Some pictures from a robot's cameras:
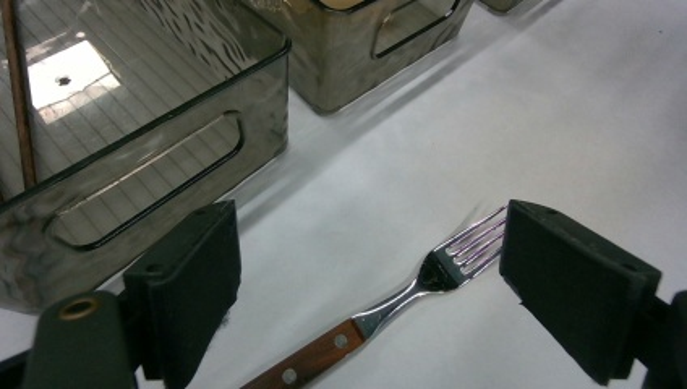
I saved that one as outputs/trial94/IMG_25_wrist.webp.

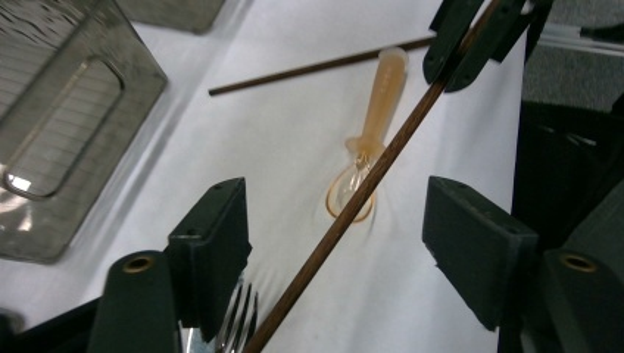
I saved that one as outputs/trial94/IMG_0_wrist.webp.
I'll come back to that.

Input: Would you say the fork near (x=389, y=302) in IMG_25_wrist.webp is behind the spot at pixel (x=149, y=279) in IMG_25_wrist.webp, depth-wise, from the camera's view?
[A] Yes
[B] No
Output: [A]
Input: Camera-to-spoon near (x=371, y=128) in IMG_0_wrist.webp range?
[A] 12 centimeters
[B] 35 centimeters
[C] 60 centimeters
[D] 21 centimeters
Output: [D]
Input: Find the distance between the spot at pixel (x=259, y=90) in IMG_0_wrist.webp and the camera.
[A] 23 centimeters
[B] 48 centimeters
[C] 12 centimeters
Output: [A]
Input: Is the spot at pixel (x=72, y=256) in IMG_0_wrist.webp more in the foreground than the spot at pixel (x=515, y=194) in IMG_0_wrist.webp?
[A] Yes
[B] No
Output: [A]
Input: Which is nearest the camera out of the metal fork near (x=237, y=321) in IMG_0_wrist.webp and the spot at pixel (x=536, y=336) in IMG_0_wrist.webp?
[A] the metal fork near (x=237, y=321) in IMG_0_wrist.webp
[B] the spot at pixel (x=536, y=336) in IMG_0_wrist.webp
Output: [B]
